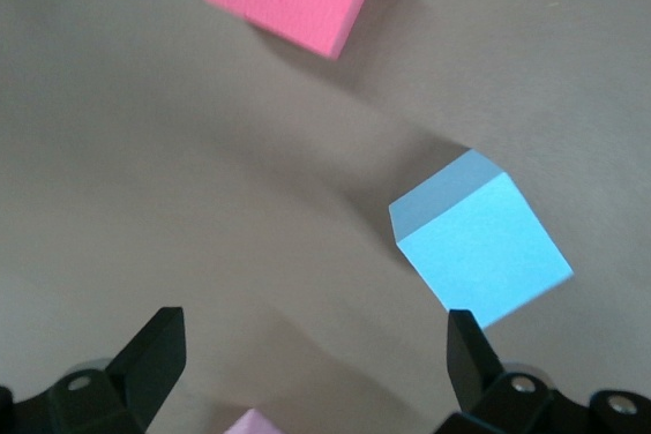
How wide is the light blue block at pixel 470,234, so I know how far to open the claw? Approx. 5.8 cm
